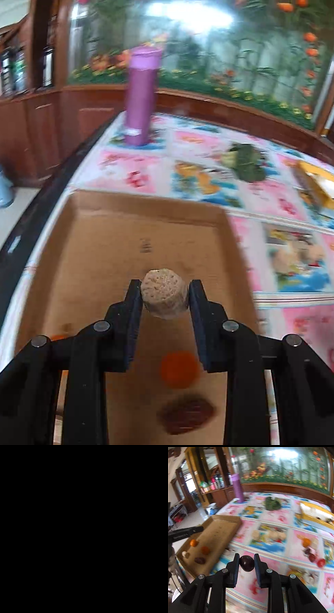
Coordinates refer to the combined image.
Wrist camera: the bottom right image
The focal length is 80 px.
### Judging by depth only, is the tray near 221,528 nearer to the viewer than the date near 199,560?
No

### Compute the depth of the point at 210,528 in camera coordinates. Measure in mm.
371 mm

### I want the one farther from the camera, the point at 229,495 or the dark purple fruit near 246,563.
The point at 229,495

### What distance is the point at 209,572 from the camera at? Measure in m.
0.198 m

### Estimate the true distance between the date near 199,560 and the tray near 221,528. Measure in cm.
18.0 cm

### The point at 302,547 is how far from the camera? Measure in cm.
22.2 cm

